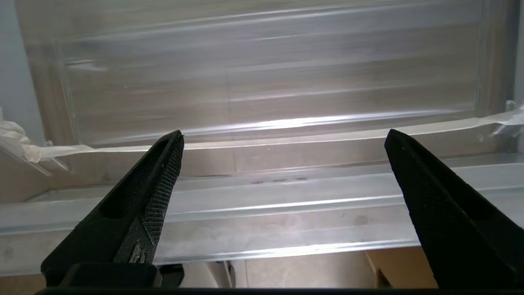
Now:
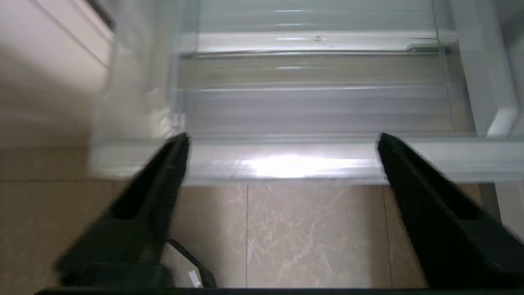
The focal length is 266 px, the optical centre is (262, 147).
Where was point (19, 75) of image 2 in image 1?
out of view
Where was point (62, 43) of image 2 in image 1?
out of view
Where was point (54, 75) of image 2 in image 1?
out of view
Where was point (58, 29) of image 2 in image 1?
out of view
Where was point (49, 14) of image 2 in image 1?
out of view
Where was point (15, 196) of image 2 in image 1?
out of view
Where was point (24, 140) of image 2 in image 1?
out of view
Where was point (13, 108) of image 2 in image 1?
out of view
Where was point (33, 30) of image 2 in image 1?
out of view
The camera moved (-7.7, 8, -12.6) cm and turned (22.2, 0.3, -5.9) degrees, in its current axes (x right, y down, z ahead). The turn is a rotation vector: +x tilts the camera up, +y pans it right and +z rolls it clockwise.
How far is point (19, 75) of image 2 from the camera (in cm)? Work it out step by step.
Same point in image 1: out of view, so can't triangulate
Depth ≈ 54.1 cm
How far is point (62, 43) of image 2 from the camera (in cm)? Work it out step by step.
Same point in image 1: out of view, so can't triangulate
Depth ≈ 45.0 cm
